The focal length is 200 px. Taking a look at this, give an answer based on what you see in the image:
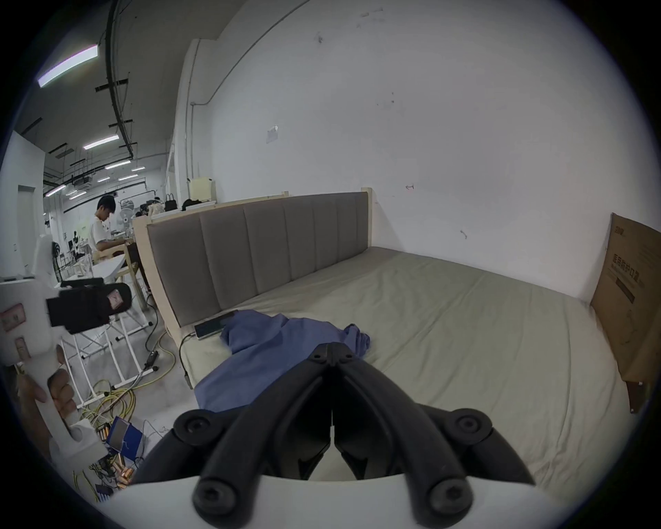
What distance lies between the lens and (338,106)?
1091 mm

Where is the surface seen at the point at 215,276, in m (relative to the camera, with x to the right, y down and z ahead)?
(-0.383, 0.037, 0.581)

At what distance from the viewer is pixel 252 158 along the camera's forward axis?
2.01m

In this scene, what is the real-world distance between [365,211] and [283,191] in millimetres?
1005

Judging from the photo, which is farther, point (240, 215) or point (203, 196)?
point (203, 196)

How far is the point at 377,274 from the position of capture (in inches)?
33.44

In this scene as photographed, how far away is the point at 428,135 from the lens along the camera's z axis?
807 mm

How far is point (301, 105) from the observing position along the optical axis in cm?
129.4

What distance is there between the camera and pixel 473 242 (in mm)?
838

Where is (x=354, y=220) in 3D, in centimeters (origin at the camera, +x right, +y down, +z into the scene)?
(13.3, -24.9, 106.8)

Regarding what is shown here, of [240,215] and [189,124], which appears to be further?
[189,124]

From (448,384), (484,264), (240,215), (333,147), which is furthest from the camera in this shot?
(333,147)

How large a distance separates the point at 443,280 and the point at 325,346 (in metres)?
0.81

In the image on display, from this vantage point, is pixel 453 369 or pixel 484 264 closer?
pixel 453 369

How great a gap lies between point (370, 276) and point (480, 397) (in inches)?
24.90

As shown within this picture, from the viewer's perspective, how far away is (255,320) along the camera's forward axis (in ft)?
1.74

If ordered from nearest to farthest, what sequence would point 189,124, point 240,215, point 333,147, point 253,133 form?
point 240,215, point 333,147, point 253,133, point 189,124

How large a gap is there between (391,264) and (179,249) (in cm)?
89.6

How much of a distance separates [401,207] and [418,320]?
753 millimetres

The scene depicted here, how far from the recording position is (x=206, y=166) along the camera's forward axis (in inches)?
134.05

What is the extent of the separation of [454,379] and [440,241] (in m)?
0.82

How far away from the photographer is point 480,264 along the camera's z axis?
32.87 inches

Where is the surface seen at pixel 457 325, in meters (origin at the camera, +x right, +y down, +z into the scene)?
(0.373, 0.179, 0.482)
